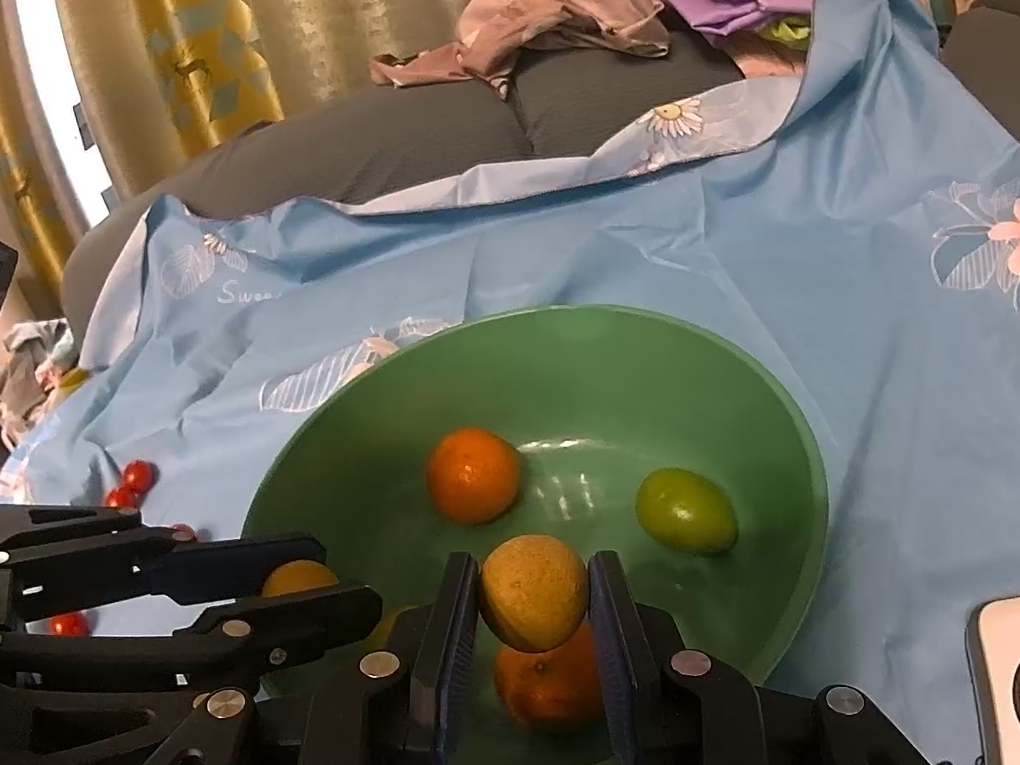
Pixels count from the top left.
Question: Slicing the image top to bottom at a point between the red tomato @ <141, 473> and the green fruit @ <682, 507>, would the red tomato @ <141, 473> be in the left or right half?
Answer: left

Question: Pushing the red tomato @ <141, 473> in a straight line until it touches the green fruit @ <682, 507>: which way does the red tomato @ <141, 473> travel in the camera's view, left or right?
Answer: right

